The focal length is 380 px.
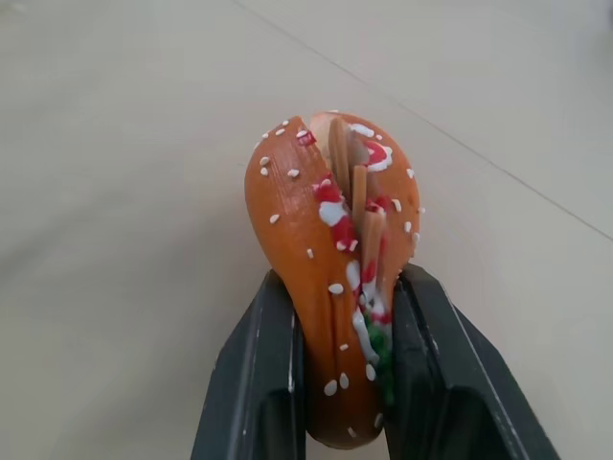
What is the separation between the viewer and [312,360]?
6.5 cm

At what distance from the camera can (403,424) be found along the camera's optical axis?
0.199ft

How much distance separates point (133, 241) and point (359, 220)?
2.96 inches

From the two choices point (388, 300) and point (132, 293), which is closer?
point (388, 300)

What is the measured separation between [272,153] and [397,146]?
30mm

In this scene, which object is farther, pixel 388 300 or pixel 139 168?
pixel 139 168

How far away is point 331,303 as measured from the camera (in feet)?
0.215

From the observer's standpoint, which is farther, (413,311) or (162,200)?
(162,200)

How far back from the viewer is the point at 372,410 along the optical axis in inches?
2.57

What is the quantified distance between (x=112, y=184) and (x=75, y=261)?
28mm

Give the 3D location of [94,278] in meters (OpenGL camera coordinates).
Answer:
(-0.059, -0.014, -0.107)

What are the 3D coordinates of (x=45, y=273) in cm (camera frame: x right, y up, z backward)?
(-7.2, -1.2, -10.5)

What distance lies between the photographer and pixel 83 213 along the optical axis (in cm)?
11.7

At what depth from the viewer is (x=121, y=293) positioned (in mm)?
105

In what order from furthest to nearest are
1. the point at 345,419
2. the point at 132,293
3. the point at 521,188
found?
the point at 521,188, the point at 132,293, the point at 345,419

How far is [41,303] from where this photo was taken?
3.97 inches

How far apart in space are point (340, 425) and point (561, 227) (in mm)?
144

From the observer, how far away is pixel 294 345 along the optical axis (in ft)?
0.201

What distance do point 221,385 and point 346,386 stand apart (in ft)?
0.070

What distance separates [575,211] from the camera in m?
0.166

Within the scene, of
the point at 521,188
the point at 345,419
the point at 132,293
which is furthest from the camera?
the point at 521,188

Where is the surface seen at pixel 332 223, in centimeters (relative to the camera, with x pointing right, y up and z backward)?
(0.6, 0.1, -6.9)
